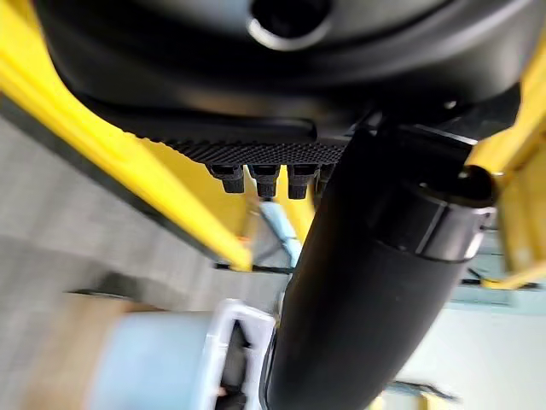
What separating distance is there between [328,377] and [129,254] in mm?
932

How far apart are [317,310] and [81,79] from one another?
7.5cm

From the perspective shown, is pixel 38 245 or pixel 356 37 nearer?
pixel 356 37

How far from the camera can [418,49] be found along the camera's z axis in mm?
41

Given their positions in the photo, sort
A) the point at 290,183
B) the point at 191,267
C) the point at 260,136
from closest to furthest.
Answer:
the point at 260,136
the point at 290,183
the point at 191,267

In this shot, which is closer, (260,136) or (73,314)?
(260,136)

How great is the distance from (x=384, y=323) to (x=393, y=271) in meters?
0.015

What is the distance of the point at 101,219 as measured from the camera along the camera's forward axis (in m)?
0.749

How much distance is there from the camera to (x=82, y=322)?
2.245ft

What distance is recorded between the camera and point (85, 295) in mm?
712

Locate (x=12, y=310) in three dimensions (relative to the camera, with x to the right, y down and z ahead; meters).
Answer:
(-0.609, 0.207, 0.561)

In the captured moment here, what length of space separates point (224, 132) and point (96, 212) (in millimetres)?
858

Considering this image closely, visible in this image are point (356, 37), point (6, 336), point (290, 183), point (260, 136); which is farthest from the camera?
point (6, 336)

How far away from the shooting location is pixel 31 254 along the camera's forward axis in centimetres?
59.6

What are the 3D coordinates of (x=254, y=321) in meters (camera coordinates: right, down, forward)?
(-0.090, 0.290, 0.718)

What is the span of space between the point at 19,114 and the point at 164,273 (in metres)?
0.628

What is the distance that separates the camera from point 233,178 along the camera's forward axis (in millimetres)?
144

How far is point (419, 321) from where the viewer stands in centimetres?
6.4

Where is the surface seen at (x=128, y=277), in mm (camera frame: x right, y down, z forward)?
(-515, 196, 839)

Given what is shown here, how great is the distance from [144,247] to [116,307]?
0.255 m

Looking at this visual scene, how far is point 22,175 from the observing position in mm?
573

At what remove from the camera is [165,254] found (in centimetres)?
98.4
